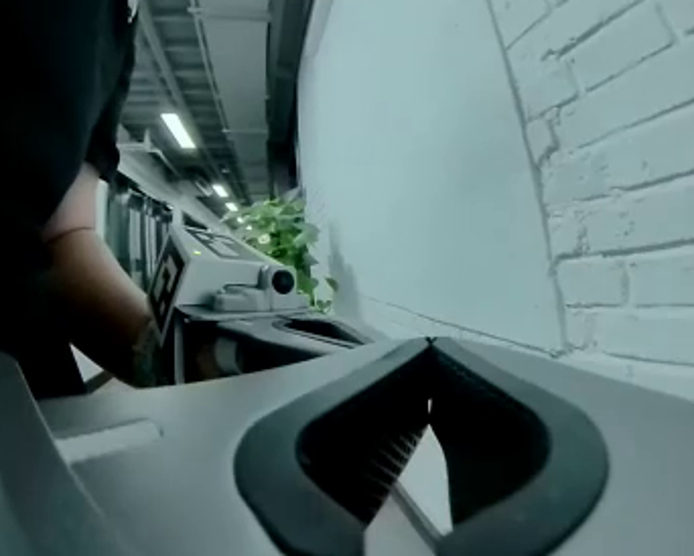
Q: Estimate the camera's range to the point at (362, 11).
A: 0.904 m
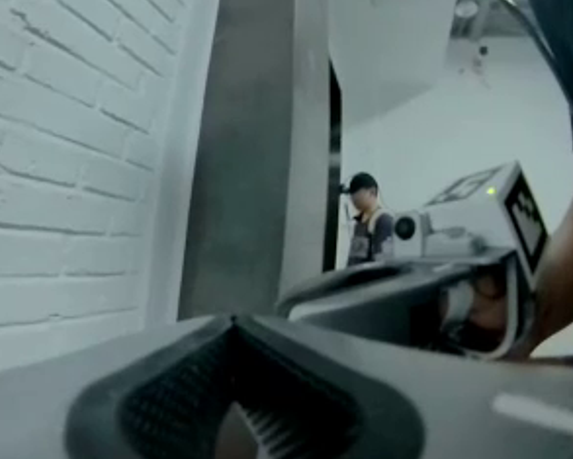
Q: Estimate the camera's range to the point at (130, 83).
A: 0.416 m
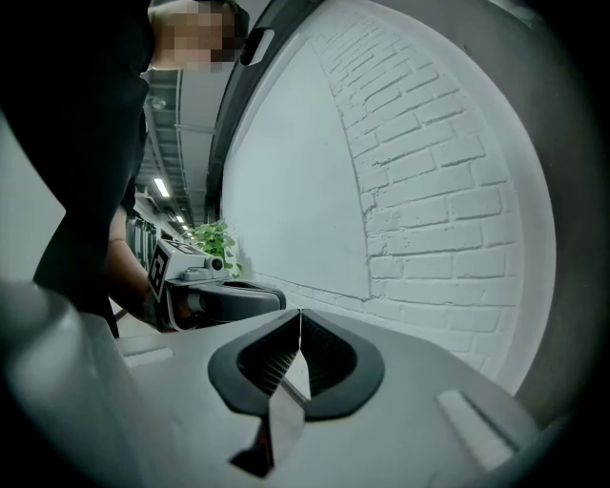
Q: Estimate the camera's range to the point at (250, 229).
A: 1.234 m
